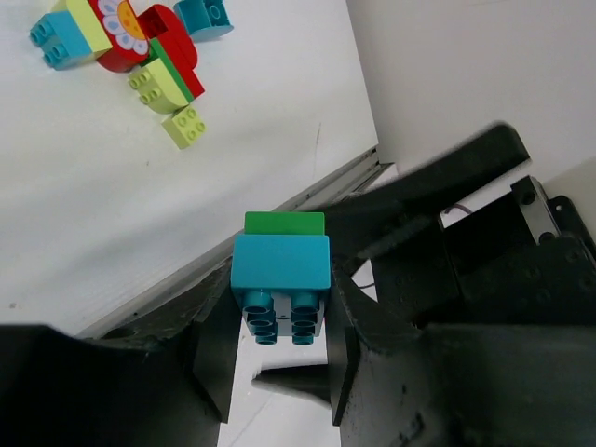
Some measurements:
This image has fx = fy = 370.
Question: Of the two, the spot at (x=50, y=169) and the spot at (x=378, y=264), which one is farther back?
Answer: the spot at (x=50, y=169)

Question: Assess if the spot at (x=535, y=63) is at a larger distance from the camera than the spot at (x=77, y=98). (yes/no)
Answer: yes

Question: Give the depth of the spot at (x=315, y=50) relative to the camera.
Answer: 60.7 centimeters

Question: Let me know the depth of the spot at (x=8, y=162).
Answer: 26.5 centimeters

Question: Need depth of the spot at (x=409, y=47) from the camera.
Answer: 72.2 centimeters

